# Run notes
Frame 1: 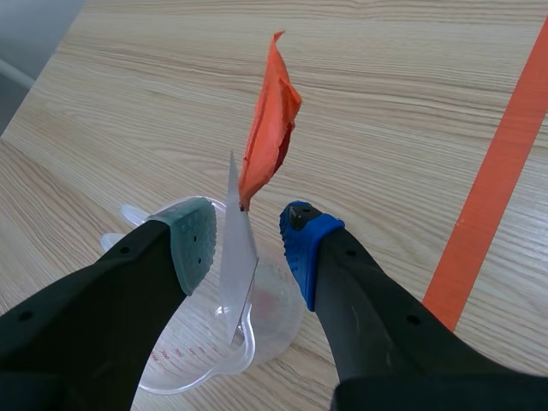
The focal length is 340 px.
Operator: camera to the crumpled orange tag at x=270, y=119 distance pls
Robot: roughly 75 mm
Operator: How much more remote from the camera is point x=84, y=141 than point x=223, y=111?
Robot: roughly 97 mm
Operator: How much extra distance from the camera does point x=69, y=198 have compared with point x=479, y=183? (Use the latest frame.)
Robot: roughly 192 mm
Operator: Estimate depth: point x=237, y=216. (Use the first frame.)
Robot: roughly 121 mm
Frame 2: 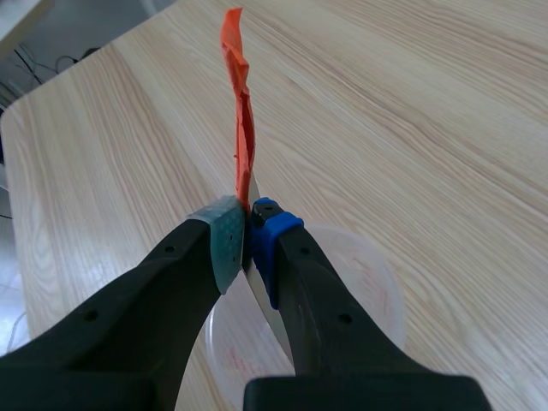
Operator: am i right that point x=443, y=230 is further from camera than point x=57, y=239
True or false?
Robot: false
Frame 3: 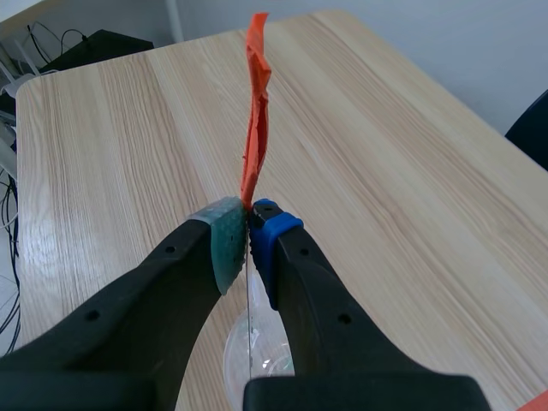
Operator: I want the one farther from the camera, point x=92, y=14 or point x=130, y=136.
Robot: point x=92, y=14
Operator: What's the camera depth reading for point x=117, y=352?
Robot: roughly 61 mm
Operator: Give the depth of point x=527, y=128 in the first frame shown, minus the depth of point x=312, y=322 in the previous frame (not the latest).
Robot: 135 mm
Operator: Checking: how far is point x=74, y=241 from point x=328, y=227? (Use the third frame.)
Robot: roughly 279 mm
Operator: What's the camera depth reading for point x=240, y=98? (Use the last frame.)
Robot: roughly 507 mm
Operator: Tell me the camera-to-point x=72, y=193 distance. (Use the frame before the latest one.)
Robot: roughly 373 mm
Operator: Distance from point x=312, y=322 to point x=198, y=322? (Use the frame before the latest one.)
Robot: roughly 44 mm
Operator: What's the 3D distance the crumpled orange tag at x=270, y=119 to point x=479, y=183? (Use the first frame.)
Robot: roughly 178 mm
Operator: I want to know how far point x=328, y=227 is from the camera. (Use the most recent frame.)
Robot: roughly 375 mm
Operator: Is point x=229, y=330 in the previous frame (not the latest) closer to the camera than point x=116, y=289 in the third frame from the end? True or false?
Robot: false
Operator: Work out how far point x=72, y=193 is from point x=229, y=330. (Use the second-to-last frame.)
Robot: roughly 255 mm
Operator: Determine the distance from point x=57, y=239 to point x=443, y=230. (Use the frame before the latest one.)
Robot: roughly 365 mm
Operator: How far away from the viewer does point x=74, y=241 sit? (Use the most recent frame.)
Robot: roughly 362 mm
